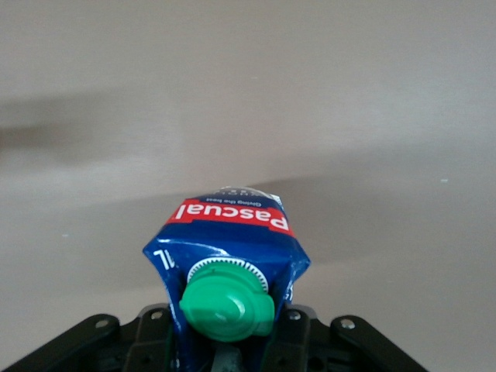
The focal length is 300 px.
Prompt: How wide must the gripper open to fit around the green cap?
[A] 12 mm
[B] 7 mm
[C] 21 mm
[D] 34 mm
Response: D

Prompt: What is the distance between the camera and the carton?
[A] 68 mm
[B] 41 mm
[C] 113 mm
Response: C

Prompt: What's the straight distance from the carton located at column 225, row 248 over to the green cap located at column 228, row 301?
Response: 19 mm.

